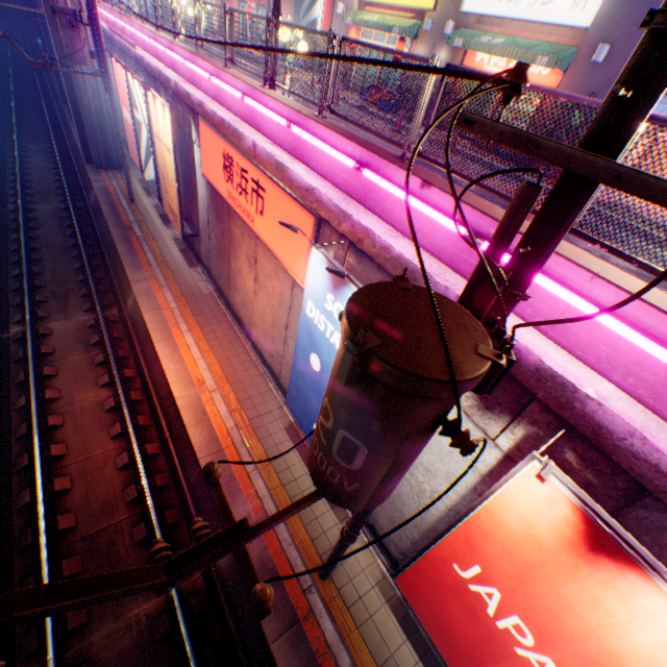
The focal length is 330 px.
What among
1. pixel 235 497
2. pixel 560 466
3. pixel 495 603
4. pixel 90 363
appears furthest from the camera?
pixel 90 363

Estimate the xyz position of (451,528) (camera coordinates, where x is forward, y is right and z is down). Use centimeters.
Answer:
(442, 157, 259)

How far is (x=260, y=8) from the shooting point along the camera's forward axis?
29.8 m

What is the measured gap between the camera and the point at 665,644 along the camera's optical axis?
8.77 ft

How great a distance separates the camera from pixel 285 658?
19.5ft

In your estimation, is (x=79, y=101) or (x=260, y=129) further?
(x=79, y=101)

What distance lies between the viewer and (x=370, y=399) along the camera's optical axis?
5.92 feet

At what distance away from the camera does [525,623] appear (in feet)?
12.4

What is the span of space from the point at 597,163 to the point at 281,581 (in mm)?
8118

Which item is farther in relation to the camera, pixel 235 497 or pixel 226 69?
pixel 226 69

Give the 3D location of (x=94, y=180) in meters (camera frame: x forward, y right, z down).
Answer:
(18.30, -13.12, -8.38)

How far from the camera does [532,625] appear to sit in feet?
12.2

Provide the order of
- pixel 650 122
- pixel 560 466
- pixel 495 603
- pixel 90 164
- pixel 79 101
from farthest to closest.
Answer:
pixel 90 164
pixel 79 101
pixel 495 603
pixel 560 466
pixel 650 122

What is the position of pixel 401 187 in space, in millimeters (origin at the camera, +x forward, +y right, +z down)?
(4953, 1014, -2175)

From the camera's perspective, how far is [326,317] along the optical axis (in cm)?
570

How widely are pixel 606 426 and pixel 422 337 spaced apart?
253cm

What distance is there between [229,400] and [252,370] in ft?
4.36

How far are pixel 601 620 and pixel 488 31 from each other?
712 inches

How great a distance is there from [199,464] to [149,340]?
204 inches

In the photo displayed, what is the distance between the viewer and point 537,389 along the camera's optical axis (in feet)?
11.5

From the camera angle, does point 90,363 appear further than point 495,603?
Yes

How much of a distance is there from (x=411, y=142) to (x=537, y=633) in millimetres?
6438

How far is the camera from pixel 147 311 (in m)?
11.7
